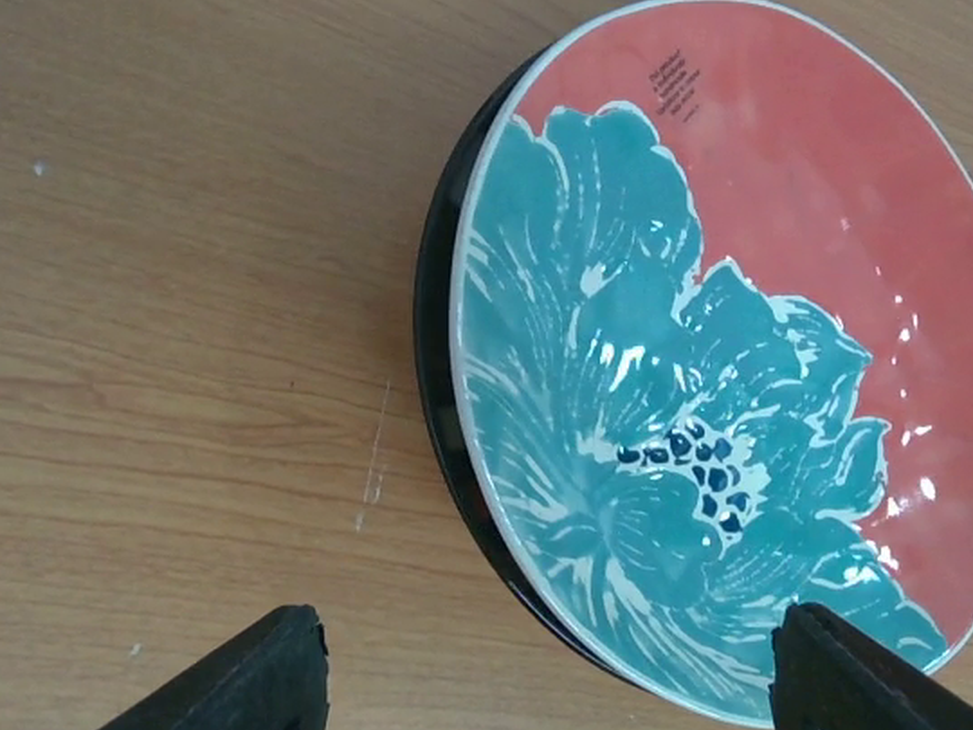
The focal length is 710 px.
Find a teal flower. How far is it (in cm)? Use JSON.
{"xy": [680, 460], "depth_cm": 20.3}
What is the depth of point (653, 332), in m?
0.205
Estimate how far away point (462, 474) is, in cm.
17.4
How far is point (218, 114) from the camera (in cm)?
21.3
